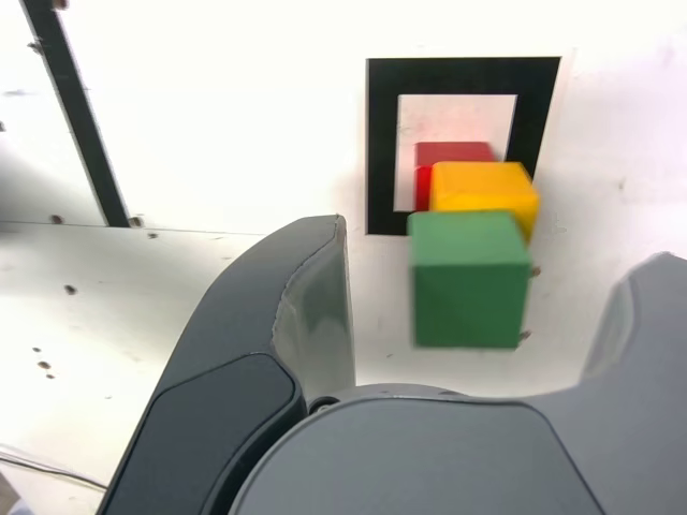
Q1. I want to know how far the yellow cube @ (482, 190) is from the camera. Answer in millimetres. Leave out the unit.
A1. 174

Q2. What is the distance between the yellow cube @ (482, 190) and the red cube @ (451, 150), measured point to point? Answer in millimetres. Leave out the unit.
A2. 62

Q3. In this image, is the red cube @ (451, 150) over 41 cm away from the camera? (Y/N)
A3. N

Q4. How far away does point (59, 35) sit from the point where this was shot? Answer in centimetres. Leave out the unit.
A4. 23.7

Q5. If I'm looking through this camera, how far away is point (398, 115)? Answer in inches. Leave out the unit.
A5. 9.2

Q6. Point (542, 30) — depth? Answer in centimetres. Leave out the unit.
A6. 20.2

